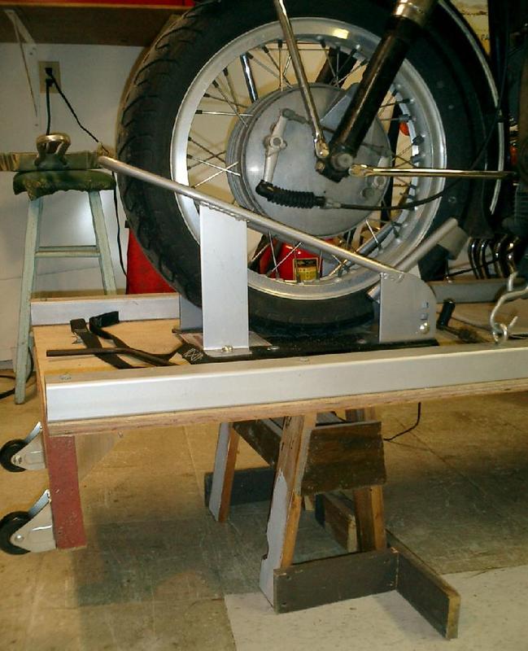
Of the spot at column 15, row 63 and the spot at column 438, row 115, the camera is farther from the spot at column 15, row 63.
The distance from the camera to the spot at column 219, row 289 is 1.84 m.
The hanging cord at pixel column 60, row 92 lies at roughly 3.49 m from the camera.
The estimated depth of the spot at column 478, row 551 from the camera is 2.16 m.
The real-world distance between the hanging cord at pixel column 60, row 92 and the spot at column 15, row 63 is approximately 0.17 m.
